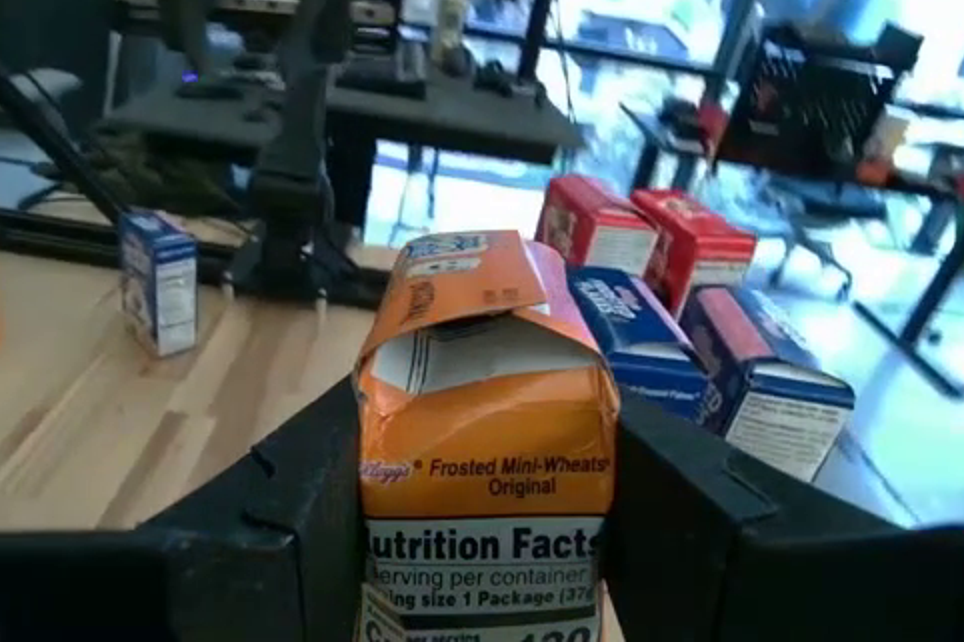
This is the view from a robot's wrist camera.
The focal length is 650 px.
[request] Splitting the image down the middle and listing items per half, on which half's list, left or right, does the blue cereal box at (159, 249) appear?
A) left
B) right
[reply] A
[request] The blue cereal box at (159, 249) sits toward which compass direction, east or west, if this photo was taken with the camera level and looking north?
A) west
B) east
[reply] A
